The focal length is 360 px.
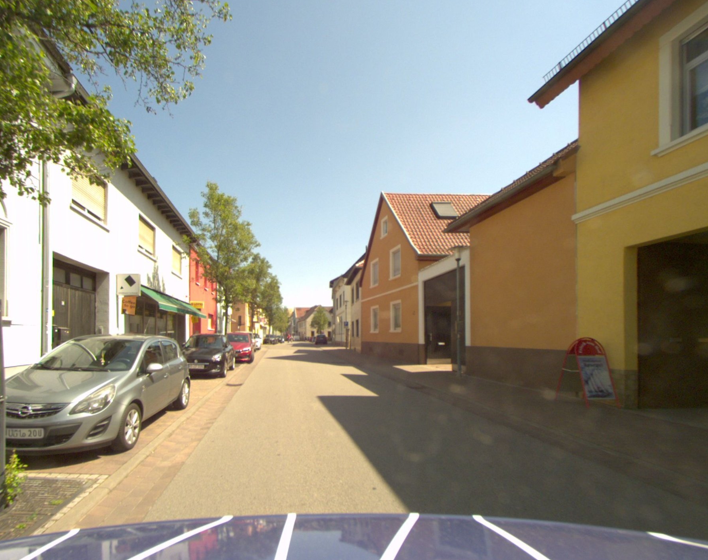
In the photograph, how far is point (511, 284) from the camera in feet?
38.1

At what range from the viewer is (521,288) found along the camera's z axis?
1121cm

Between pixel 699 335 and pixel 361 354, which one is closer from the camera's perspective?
pixel 699 335

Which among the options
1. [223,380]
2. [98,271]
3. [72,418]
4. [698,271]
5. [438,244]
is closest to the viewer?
[72,418]

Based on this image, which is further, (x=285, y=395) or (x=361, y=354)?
(x=361, y=354)

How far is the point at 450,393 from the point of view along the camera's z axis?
32.4ft

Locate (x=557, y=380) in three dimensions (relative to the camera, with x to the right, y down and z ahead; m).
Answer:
(4.82, 2.50, 9.54)

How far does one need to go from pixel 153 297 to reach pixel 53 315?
15.8 ft

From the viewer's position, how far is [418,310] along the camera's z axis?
18.6m

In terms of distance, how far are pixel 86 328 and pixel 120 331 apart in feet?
4.43

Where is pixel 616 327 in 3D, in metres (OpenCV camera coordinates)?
(5.22, 1.05, 8.37)

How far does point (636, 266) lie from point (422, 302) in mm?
10219

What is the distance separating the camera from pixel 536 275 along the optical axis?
34.9ft

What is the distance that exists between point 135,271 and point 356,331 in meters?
21.2

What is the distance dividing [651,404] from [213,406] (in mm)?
9068

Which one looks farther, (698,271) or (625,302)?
(698,271)

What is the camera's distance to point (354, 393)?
9.30 meters

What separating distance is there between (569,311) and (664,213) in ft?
8.67

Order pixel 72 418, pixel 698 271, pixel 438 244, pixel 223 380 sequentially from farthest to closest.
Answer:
1. pixel 438 244
2. pixel 223 380
3. pixel 698 271
4. pixel 72 418

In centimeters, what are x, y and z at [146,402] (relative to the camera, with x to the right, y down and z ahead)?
(-298, 172, 457)

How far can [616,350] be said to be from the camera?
8288mm

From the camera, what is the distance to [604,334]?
860 centimetres

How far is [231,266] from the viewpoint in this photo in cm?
1564
